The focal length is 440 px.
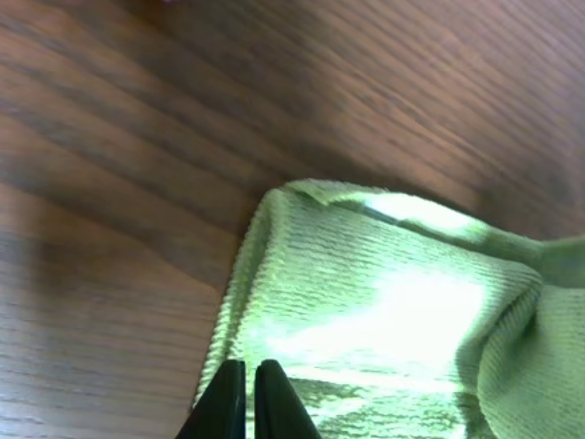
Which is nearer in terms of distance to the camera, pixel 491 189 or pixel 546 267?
pixel 546 267

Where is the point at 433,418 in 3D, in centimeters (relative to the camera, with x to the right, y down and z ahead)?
(6.0, 8.6, 19.2)

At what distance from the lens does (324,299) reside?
150 mm

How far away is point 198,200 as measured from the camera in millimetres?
139

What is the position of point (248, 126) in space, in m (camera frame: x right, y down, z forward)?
(-0.015, -0.031, 0.147)

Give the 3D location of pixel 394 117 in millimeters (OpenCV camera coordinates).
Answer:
(40, -41, 181)

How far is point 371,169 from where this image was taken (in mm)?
176

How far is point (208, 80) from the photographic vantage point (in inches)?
5.45

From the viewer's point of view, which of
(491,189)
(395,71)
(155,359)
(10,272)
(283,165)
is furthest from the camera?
(491,189)

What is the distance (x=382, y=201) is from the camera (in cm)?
16.9

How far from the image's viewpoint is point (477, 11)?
20.3 cm

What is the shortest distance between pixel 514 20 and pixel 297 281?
0.170m

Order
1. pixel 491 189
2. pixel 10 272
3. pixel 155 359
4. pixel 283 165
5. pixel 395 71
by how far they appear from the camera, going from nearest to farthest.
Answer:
pixel 10 272 < pixel 155 359 < pixel 283 165 < pixel 395 71 < pixel 491 189

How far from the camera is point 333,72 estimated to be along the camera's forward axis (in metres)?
0.164

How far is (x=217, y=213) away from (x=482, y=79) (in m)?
0.142

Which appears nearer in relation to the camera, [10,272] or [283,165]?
[10,272]

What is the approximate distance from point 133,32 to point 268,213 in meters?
0.070

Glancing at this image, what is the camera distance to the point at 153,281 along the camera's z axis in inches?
5.19

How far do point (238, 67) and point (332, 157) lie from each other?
4.8cm

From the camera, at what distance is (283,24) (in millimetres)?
152

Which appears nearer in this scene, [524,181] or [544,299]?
[544,299]

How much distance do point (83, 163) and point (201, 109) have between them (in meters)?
0.040

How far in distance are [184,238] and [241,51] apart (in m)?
0.065
